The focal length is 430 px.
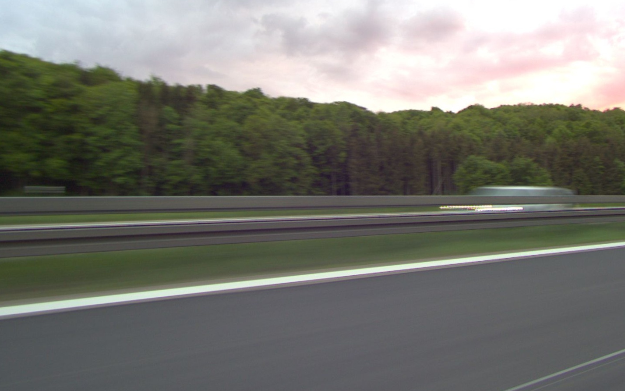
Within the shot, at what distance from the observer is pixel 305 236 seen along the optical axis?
750 cm

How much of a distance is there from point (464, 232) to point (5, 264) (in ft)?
26.3

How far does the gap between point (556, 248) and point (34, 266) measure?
1052cm

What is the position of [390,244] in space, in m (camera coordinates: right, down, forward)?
(1.63, 0.98, 8.98)

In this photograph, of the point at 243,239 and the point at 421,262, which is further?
the point at 421,262

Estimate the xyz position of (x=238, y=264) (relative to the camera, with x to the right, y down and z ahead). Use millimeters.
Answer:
(-1209, 1078, 7221)

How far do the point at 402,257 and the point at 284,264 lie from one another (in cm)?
244

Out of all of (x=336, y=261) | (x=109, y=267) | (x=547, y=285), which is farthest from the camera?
(x=336, y=261)

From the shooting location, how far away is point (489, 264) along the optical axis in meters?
7.96

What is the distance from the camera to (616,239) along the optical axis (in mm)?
11394

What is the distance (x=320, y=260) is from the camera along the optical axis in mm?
8018

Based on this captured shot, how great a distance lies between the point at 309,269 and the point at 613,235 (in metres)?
10.4

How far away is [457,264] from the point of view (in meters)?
7.94

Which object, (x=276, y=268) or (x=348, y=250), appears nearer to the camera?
(x=276, y=268)

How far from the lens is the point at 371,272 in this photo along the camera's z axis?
7.08m

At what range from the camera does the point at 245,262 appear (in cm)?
764

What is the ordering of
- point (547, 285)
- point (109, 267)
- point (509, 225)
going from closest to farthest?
point (547, 285), point (109, 267), point (509, 225)

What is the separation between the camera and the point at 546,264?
26.4 ft

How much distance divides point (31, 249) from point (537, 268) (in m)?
7.89

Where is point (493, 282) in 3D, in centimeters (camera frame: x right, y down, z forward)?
(282, 130, 665)

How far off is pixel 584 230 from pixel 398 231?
6932 mm

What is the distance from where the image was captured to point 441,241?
9.61m
